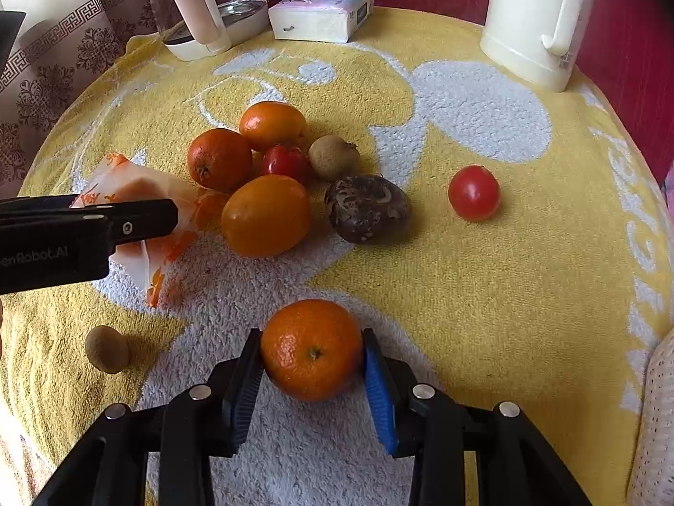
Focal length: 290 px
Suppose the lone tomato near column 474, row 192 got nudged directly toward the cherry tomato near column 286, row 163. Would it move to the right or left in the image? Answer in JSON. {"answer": "left"}
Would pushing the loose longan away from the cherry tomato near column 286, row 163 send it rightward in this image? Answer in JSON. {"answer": "no"}
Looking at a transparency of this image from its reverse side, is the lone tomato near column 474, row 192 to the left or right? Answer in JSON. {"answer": "left"}
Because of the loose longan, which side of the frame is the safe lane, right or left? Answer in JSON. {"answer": "right"}
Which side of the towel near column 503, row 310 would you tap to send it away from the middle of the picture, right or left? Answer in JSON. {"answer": "left"}
